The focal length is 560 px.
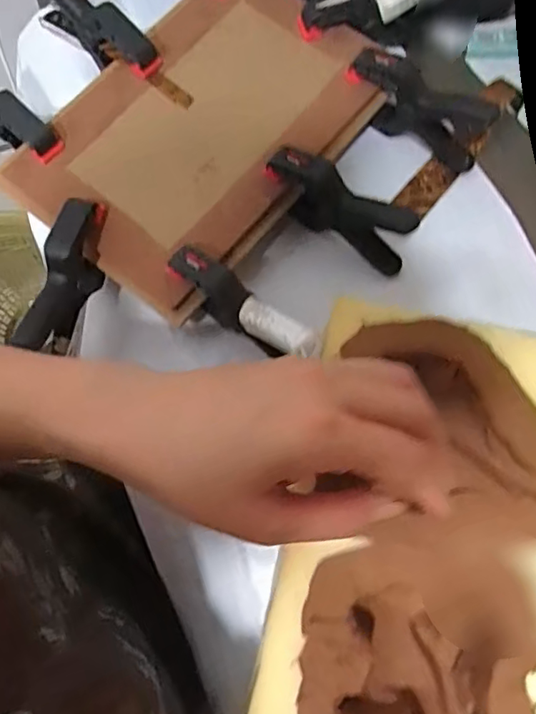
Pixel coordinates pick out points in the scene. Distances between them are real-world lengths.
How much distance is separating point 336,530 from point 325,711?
100 mm

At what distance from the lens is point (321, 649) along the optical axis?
27.1cm

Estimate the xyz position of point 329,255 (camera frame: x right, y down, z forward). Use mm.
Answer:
(43, -72, 400)

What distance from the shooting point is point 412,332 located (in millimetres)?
321

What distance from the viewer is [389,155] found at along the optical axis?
1.439 feet

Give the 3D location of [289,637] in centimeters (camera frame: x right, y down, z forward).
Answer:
(1.1, 13.7, 27.6)

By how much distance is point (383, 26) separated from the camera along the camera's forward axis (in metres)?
0.412

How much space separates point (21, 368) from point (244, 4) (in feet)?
1.099

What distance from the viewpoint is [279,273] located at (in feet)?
1.332

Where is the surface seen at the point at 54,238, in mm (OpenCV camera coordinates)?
(-131, -73, 347)

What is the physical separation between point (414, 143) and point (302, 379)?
30.2cm

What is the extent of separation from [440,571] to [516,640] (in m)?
0.049

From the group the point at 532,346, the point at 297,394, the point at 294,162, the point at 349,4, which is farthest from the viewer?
the point at 349,4

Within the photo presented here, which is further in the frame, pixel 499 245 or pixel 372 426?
pixel 499 245

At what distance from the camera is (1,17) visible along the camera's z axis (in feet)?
1.638

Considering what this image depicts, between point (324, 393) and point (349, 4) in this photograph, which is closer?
point (324, 393)

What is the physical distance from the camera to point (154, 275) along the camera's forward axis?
362 mm

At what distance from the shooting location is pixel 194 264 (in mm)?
337

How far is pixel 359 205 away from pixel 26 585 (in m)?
0.280

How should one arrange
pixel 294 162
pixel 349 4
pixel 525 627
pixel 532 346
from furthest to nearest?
pixel 349 4 > pixel 294 162 > pixel 532 346 > pixel 525 627

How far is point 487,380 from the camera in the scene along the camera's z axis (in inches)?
12.37

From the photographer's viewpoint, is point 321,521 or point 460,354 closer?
point 321,521

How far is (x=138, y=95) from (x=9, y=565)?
0.322 metres
